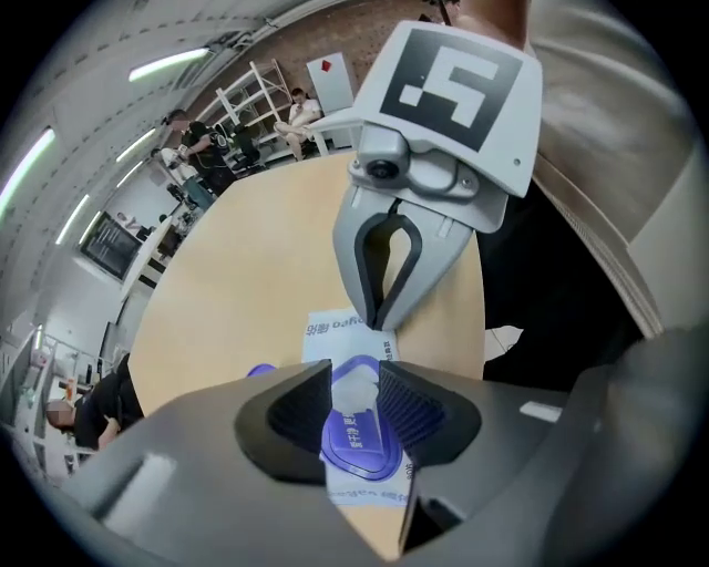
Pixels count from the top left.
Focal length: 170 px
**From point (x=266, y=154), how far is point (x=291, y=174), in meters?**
roughly 4.347m

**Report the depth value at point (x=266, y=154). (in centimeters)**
roughly 328.1cm

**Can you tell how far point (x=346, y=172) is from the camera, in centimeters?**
roughly 43.6cm

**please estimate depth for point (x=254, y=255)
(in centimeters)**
roughly 33.8cm

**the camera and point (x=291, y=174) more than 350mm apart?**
yes

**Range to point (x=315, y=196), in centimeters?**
roughly 39.9cm

